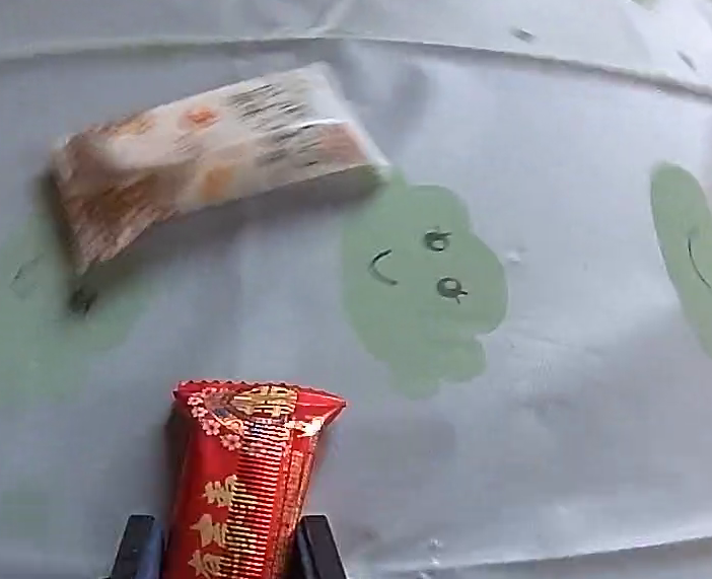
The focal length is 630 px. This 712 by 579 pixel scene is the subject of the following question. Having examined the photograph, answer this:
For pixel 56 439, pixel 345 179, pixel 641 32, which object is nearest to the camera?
pixel 56 439

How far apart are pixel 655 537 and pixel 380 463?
7.1 centimetres

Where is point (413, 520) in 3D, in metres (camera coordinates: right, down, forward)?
(0.013, 0.048, 0.126)

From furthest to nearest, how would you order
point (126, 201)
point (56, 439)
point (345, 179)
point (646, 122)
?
point (646, 122) → point (345, 179) → point (126, 201) → point (56, 439)

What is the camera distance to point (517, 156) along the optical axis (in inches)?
7.28

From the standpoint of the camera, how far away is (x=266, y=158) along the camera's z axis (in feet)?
0.56

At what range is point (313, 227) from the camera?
0.531 feet

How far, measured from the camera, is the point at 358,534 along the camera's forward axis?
12.3 centimetres

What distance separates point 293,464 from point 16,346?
76mm

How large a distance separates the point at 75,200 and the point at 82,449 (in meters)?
0.07

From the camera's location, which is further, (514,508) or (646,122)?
(646,122)

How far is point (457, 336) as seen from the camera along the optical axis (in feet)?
0.49

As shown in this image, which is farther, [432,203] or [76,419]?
[432,203]

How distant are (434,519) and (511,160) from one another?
0.356 feet

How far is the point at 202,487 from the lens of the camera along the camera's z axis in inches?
4.22

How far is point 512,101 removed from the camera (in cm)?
19.8

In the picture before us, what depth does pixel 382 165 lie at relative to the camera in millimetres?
176

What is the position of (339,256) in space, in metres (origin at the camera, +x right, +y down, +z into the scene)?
(-0.004, -0.008, 0.158)

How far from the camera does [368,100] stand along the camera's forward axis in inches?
7.43

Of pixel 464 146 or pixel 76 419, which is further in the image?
pixel 464 146

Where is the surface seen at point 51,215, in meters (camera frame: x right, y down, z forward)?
(-0.081, -0.022, 0.155)

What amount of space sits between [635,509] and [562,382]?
3.6 cm

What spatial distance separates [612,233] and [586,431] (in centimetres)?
6.3
